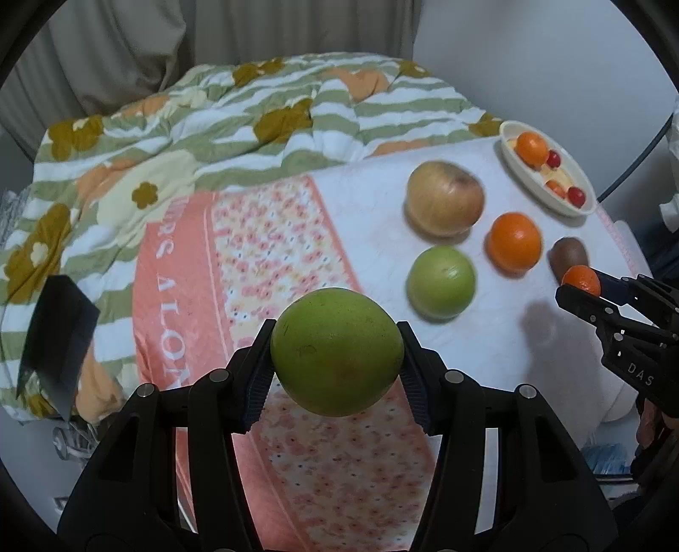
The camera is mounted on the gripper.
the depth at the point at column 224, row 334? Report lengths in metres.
0.183 m

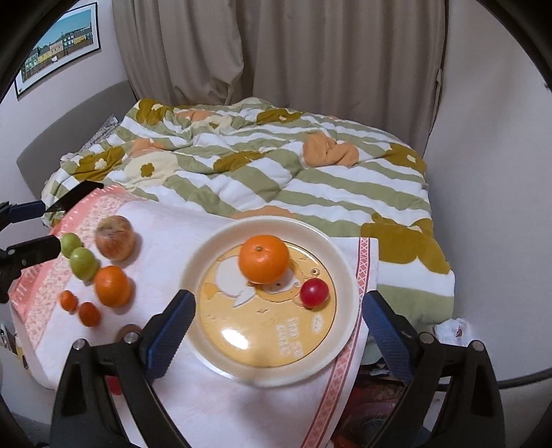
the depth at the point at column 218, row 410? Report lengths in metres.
0.160 m

